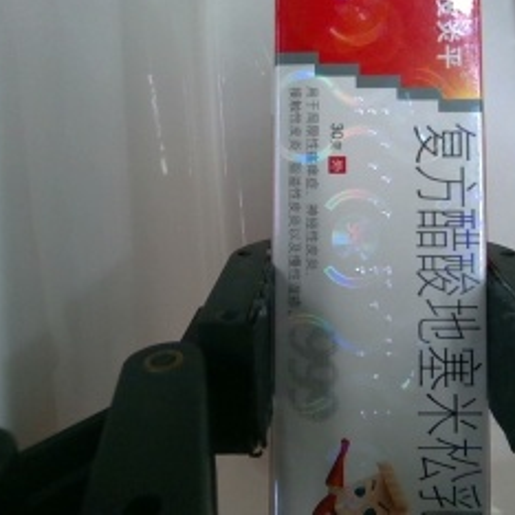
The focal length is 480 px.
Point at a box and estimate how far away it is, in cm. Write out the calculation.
Pixel: (379, 436)
Edge pixels: (274, 250), (483, 250)
Span in the image = 483 - 274 = 209 px
Real span ≈ 3.9 cm
Depth = focal length × real span / span in the image = 480 × 3.9 / 209 = 9.0 cm
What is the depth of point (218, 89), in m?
0.20
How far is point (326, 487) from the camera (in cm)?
8.3
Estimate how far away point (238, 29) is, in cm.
19.6
